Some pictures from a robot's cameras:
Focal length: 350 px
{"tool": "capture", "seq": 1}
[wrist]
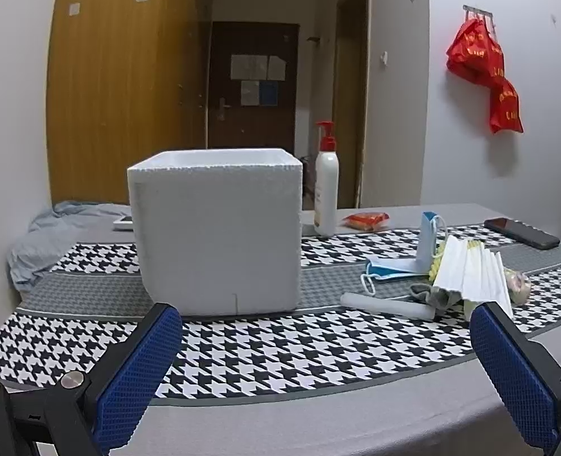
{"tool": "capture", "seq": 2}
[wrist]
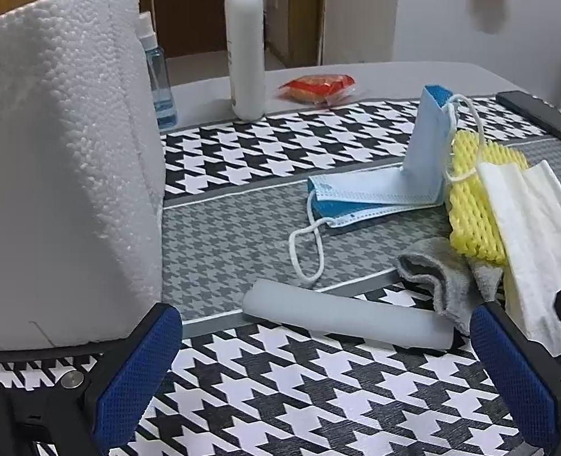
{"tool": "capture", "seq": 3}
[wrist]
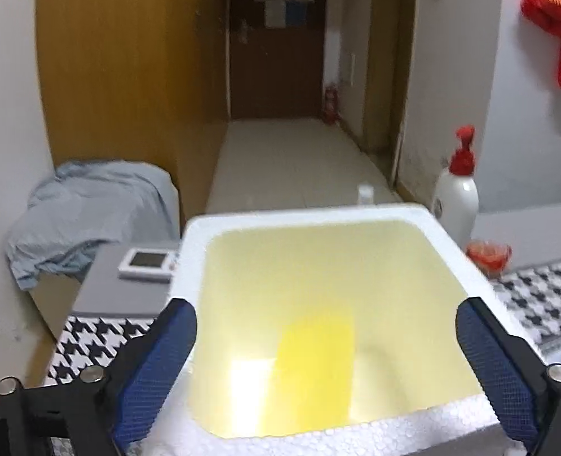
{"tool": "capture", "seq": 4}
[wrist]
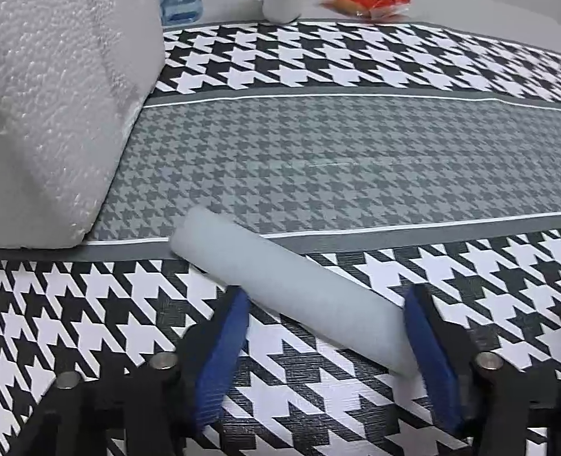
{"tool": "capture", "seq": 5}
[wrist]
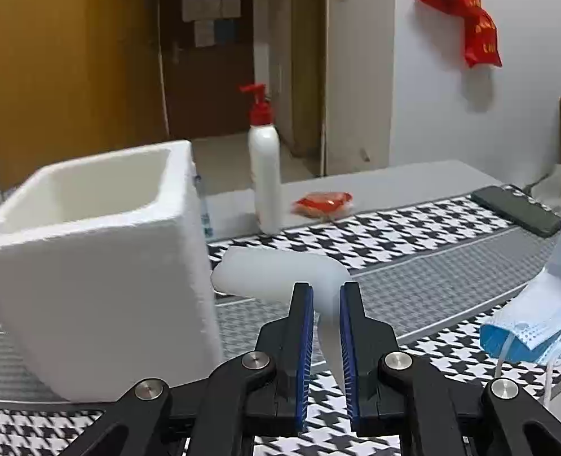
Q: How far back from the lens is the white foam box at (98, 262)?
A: ~7.4 inches
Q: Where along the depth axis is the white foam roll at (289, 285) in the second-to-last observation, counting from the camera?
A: ~5.0 inches
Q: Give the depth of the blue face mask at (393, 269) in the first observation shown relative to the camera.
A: ~17.5 inches
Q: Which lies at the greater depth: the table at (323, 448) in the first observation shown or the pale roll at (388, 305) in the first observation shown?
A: the pale roll
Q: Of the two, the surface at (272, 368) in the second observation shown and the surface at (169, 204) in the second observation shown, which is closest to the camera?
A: the surface at (272, 368) in the second observation shown
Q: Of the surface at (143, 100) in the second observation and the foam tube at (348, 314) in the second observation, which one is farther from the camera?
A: the surface at (143, 100) in the second observation
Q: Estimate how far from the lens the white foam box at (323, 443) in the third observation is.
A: ~4.1 inches
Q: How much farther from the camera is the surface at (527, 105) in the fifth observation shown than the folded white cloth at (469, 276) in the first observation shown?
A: 47.0 inches
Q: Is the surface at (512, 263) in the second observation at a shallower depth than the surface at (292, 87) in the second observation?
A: yes
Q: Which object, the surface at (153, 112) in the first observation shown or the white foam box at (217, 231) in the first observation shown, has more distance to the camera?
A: the surface at (153, 112) in the first observation shown
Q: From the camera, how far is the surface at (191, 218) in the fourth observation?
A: ~5.5 inches
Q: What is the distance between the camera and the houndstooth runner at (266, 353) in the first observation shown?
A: ~12.3 inches
